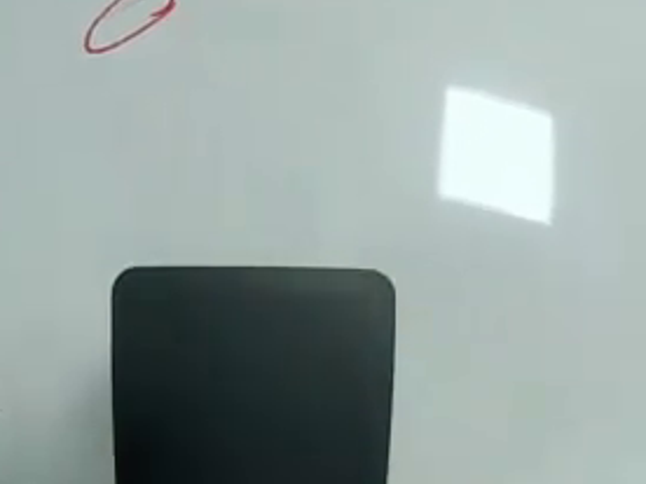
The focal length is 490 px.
Operator: Tell me how far into the scene the point at x=349, y=482 sits, measured from the camera. I need it in cm. Format: JSON
Robot: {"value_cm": 7.8}
Operator: Of the point at x=305, y=398 and the point at x=132, y=50, is the latter farther from the camera? Format: JSON
Robot: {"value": true}
Operator: Please tell me the depth of the point at x=19, y=22 as seen from the camera. I need it in cm. Format: JSON
Robot: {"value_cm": 16.9}
Operator: From this vantage point, how far off is the point at x=239, y=482 (cm)? Format: JSON
Robot: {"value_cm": 7.5}
Operator: How far into the scene is the point at x=249, y=408, counting from the camera (cm)? Format: JSON
Robot: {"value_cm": 7.7}
Operator: How far back from the lens is the point at x=541, y=328 (cm)? Format: JSON
Robot: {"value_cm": 16.2}
